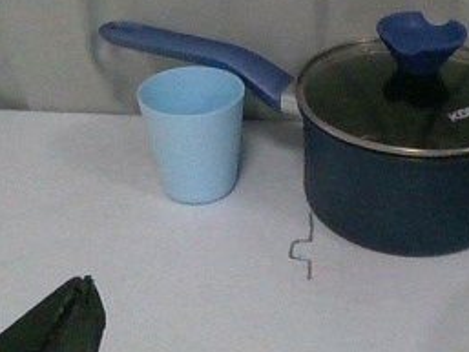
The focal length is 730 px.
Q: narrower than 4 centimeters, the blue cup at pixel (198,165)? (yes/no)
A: no
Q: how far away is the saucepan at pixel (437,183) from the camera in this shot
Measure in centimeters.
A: 47 centimeters
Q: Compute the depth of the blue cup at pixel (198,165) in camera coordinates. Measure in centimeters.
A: 53 centimeters
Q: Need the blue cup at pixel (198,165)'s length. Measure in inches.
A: 4 inches
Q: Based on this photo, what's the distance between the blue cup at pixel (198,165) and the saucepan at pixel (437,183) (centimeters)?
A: 17 centimeters
